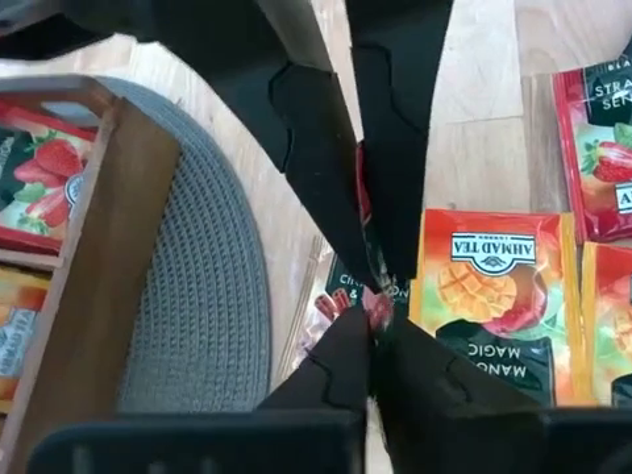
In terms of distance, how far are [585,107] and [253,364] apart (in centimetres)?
17.9

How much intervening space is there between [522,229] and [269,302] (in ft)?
0.374

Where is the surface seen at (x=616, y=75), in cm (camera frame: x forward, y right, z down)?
(16.9, 12.2, -6.5)

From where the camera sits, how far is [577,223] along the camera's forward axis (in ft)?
0.548

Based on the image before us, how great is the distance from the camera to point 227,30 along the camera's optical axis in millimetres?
68

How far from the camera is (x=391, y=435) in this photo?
0.083 meters

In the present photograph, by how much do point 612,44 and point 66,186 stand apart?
263mm

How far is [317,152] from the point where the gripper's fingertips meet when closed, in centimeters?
4.9

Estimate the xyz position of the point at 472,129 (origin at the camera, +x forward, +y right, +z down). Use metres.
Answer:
(0.193, 0.071, -0.049)

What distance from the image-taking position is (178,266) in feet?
0.722

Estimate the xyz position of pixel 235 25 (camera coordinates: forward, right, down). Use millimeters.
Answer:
(68, -13, -34)

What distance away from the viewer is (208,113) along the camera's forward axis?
24.5 cm

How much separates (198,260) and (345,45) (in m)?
0.138

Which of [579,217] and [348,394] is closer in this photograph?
[348,394]

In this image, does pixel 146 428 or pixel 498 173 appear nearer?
pixel 146 428

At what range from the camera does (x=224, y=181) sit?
227 millimetres

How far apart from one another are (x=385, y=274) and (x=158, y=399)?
16.0cm

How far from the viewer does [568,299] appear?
15.9cm

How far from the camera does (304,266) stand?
0.654 ft

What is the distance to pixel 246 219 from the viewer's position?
215 mm

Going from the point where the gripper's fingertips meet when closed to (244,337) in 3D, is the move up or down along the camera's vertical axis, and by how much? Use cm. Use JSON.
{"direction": "down", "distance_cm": 2.7}

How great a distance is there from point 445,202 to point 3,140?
0.210m

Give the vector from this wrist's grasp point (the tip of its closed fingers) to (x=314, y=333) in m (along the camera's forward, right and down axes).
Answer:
(0.076, -0.013, 0.022)

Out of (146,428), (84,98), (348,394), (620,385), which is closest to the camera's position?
(146,428)

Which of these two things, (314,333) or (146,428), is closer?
(146,428)

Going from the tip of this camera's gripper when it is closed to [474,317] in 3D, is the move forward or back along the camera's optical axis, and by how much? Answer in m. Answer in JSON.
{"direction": "forward", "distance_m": 0.054}

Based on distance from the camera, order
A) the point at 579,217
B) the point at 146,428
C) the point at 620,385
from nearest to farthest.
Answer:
the point at 146,428 < the point at 620,385 < the point at 579,217
